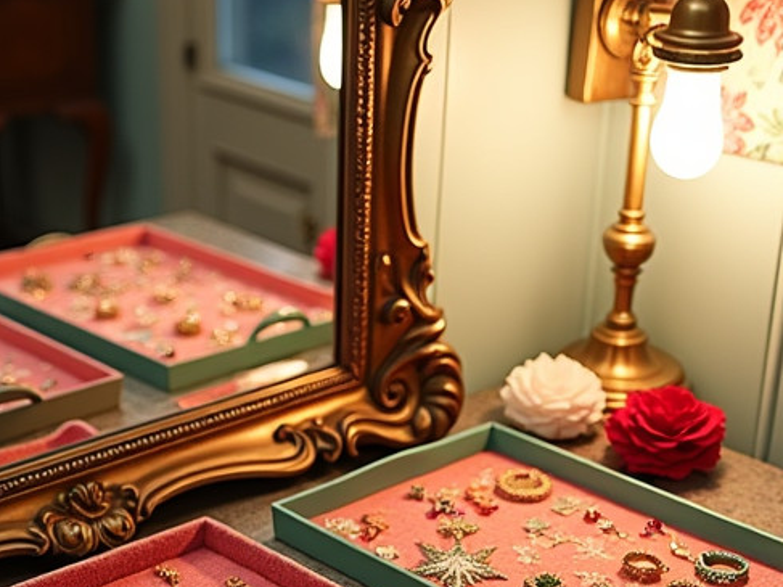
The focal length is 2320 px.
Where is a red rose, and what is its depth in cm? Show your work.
Position in the image: (666, 433)
Endpoints: (606, 431), (724, 435)
Size in the image = √((724 - 606)² + (435 - 431)²) = 118 px
Physical size ≈ 6.8 cm
Distance = focal length × physical size / size in the image = 2320 × 6.8 / 118 = 133.7 cm
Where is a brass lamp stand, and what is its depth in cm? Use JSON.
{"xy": [634, 73], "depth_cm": 140.2}
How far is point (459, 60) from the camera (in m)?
1.372
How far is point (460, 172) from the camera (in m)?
1.412
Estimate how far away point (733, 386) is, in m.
1.451
